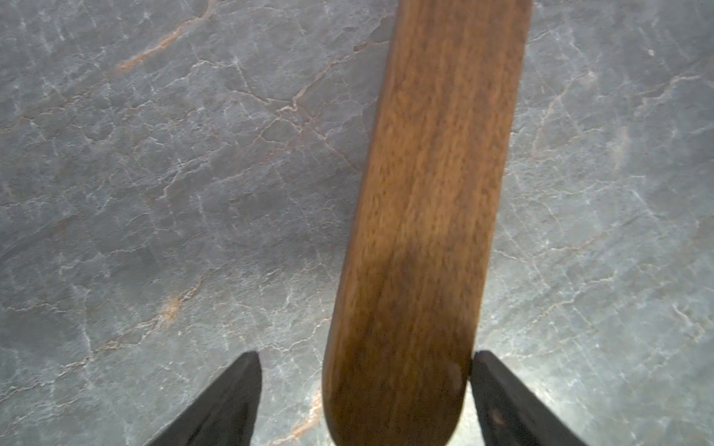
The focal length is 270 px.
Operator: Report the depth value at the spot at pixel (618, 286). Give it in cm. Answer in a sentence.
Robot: The distance from the camera to the spot at pixel (618, 286) comes out to 16.3 centimetres.
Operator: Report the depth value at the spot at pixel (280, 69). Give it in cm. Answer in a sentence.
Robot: The distance from the camera to the spot at pixel (280, 69) comes out to 18.7 centimetres.
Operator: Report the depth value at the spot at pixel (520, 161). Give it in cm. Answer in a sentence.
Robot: The distance from the camera to the spot at pixel (520, 161) comes out to 17.1 centimetres.
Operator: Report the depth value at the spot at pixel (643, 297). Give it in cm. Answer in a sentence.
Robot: The distance from the camera to the spot at pixel (643, 297) comes out to 16.2 centimetres.
